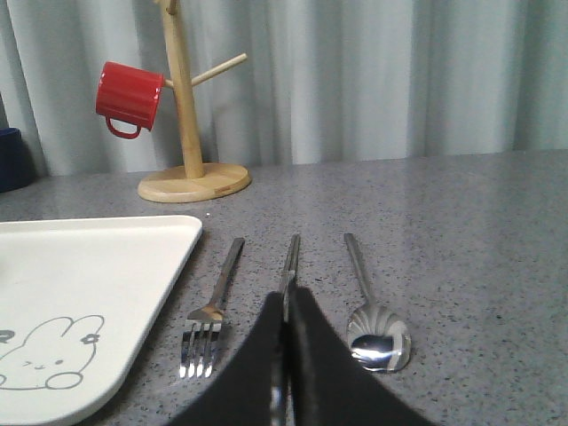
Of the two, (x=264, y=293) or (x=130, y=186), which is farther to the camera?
(x=130, y=186)

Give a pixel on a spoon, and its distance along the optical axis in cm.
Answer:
(377, 338), 25.8 cm

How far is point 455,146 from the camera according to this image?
66.9 cm

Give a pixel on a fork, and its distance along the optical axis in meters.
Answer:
(211, 312), 0.284 meters

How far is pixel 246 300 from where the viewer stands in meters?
0.32

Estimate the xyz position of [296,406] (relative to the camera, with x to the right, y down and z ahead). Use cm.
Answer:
(0.3, 4.3, 9.3)

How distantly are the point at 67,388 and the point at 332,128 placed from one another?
0.51 metres

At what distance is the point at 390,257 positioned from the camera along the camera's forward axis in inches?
14.55

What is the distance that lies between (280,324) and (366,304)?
20.2 centimetres

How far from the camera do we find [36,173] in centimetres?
68.3

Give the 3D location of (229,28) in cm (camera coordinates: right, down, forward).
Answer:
(-7.1, -23.8, 60.2)

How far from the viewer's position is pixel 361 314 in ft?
0.90

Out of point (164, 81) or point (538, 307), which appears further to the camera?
point (164, 81)

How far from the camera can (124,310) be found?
0.32m

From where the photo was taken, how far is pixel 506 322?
280mm

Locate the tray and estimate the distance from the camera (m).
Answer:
(80, 266), 0.384 m

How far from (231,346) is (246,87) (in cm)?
44.5

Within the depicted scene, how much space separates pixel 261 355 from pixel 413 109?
62.0 cm

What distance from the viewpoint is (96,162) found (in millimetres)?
706

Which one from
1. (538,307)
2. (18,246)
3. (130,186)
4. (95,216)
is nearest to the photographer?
(538,307)
